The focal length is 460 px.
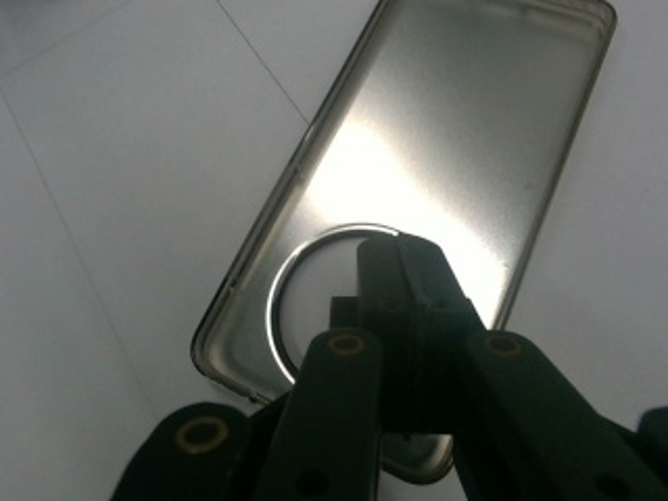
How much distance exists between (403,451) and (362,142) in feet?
0.325

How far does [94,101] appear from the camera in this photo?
17.9 centimetres

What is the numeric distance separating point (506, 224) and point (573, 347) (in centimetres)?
4.2

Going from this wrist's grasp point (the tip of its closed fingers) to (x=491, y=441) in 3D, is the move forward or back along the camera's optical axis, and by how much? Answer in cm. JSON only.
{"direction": "back", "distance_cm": 5.5}

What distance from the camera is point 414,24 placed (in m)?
0.168

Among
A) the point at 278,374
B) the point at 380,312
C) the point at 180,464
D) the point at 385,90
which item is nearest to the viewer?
the point at 180,464

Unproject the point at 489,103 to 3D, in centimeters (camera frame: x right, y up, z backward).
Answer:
(5.4, 5.1, -15.5)

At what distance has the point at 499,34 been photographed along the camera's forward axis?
0.161 m

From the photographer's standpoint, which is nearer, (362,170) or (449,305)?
(449,305)

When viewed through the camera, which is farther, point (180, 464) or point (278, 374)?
point (278, 374)

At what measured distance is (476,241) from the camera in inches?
5.59

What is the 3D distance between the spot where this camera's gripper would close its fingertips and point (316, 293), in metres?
0.039

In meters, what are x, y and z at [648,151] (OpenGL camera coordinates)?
(0.102, 0.032, -0.142)

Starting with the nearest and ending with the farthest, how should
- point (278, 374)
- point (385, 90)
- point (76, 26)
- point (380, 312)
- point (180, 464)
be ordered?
point (180, 464) < point (380, 312) < point (278, 374) < point (385, 90) < point (76, 26)

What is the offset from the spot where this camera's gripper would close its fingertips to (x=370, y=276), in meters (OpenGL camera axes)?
(-0.007, 0.002, 0.028)

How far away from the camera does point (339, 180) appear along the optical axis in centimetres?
15.5

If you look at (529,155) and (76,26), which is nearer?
(529,155)

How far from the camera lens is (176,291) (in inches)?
6.00

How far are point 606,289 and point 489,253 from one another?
1.41 inches

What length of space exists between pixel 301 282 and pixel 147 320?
5.2cm

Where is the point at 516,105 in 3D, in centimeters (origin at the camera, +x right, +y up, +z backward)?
(6.3, 5.0, -15.3)

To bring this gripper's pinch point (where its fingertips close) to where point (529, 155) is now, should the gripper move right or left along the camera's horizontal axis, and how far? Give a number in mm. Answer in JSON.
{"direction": "right", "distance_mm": 51}

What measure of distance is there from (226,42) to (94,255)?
3.69 inches

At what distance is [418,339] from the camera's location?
0.237 feet

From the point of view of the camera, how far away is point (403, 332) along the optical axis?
0.238 feet

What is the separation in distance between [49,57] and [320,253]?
142 mm

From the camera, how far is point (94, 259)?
16.0 centimetres
